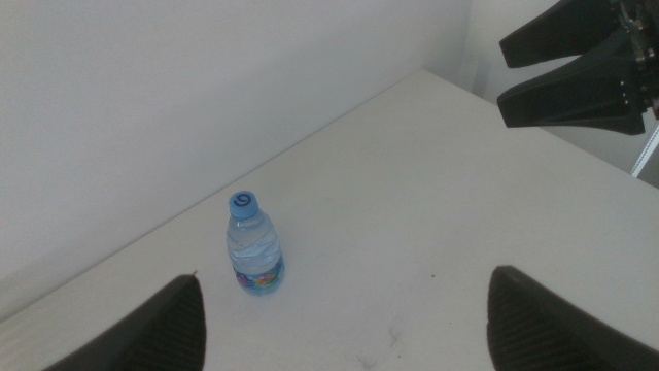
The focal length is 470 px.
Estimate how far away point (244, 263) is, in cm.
56.1
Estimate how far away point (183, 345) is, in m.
0.105
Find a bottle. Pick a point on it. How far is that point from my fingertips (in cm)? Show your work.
Where the fingertips would meet: pixel (345, 307), depth ≈ 11.9 cm
Bottle: pixel (252, 240), depth ≈ 54.2 cm
Forward = object depth − fingertip depth = 54.2 − 11.9 = 42.3 cm
Right of the fingertips ≈ -9.3 cm
Down from the fingertips ≈ 3.2 cm
Straight-line distance = √(forward² + right² + down²) = √(42.3² + (-9.3)² + 3.2²) = 43.4 cm
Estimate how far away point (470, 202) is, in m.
0.721
